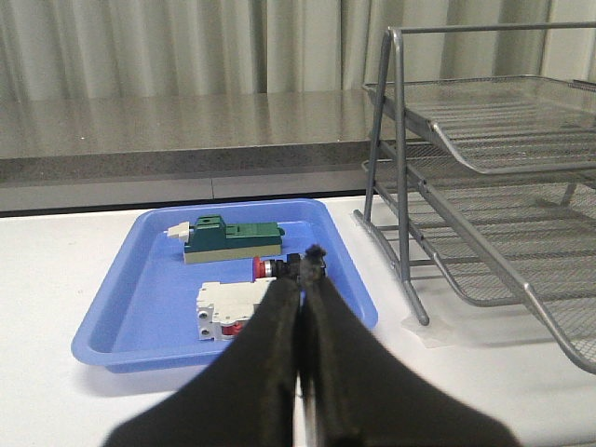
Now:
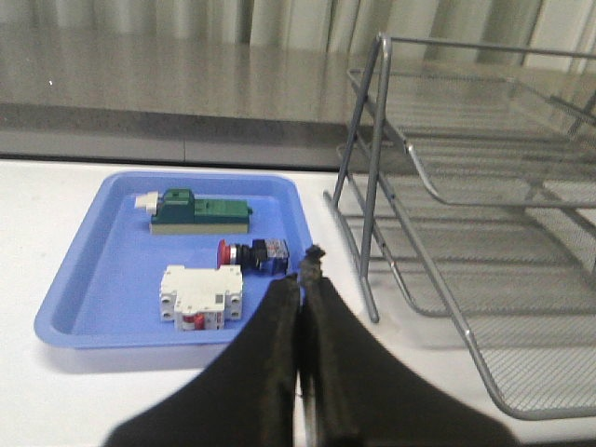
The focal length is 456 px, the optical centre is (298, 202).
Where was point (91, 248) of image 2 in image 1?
[127, 277]
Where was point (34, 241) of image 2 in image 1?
[72, 280]
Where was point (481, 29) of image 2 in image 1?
[492, 50]
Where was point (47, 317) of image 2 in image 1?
[85, 340]
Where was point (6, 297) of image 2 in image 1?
[44, 331]
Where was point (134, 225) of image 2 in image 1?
[168, 258]
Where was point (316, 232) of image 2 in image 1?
[351, 247]
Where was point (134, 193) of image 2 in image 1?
[166, 227]
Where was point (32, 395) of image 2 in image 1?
[72, 420]
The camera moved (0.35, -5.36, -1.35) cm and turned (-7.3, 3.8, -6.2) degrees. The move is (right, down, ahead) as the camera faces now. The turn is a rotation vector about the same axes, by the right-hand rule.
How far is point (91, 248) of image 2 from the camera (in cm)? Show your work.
Same point in image 1: (127, 277)
Lens distortion: small
Corrected for the turn = (127, 277) rotated by (7.3, -3.8, 6.2) degrees = (89, 199)
Parallax in y = 199 − 248 = -49 px
Pixels from centre = 199 − 202 = -3 px
Depth = (focal length × move down − pixels from centre × move ahead) / parallax = (456 × (-5.36) − (-3) × (-1.35)) / (-49) = (-2444.16 − 4.05) / (-49) = -2448.21 / (-49) = 50.0 cm
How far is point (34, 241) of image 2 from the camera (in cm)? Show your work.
Same point in image 1: (72, 280)
Lens distortion: small
Corrected for the turn = (72, 280) rotated by (7.3, -3.8, 6.2) degrees = (31, 196)
Parallax in y = 196 − 241 = -45 px
Pixels from centre = 196 − 202 = -6 px
Depth = (focal length × move down − pixels from centre × move ahead) / parallax = (456 × (-5.36) − (-6) × (-1.35)) / (-45) = (-2444.16 − 8.1) / (-45) = -2452.26 / (-45) = 54.5 cm
